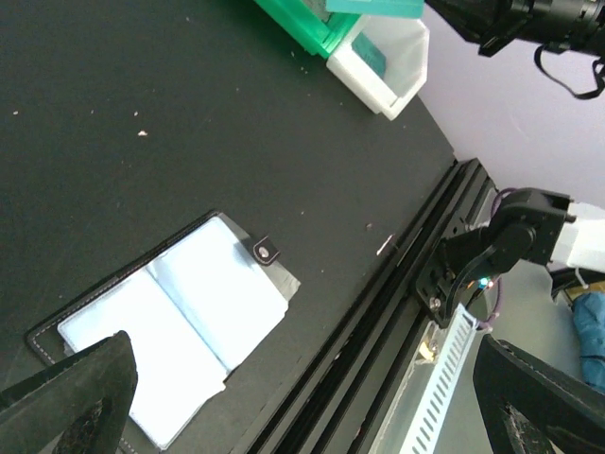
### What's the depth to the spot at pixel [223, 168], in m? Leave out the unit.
0.327

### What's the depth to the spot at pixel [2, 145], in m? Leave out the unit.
0.228

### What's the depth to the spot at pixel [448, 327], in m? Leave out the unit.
0.448

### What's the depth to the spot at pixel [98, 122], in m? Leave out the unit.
0.271

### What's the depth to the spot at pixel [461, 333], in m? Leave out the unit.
0.461

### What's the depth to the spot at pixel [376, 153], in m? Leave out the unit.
0.492

